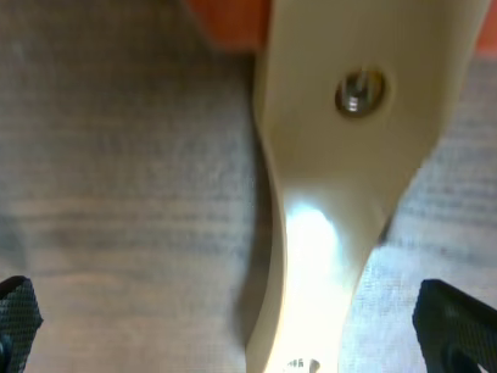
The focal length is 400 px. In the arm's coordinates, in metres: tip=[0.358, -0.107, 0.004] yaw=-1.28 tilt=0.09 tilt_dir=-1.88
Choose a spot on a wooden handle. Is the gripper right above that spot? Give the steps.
Wooden handle: at (380, 6)
Where the gripper would land: (217, 261)
Offset right in the image ≈ 0.024 m
Offset up in the image ≈ 0.066 m
Image right, in the arm's axes = (cos(yaw), sin(yaw)) = (cos(-1.28), sin(-1.28)) = (0.287, -0.958)
Image up, in the arm's axes = (-sin(yaw), cos(yaw)) = (0.958, 0.287)
Move = offset right × image right + offset up × image up = 0.024 × (0.287, -0.958) + 0.066 × (0.958, 0.287) = (0.070, -0.004) m
Goal = tip + move = (0.358, -0.107) + (0.070, -0.004) = (0.428, -0.111) m
Length of the move = √(0.070² + (-0.004)²) = 0.070 m
Lined up (within 0.02 m)? 0.070 ≥ 0.02, so no
